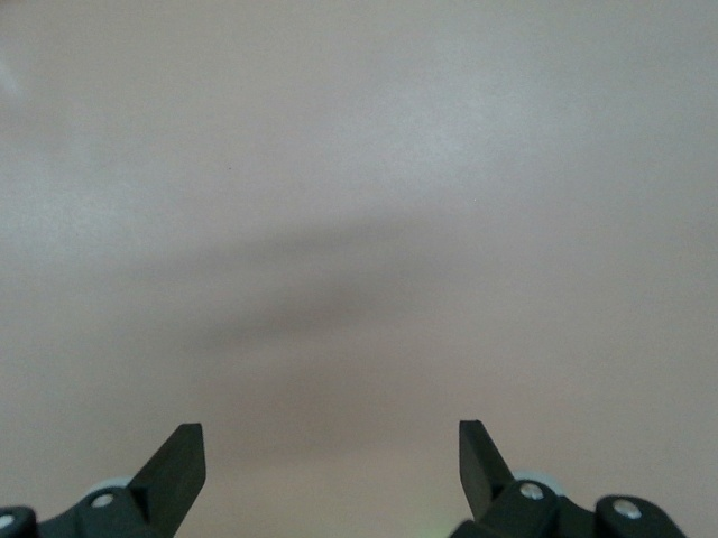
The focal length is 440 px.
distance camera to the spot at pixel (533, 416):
643 millimetres
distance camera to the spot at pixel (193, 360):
654 millimetres
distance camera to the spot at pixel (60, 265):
633 millimetres
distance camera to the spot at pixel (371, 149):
577 millimetres
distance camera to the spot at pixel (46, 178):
608 millimetres
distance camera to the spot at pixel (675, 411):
629 millimetres
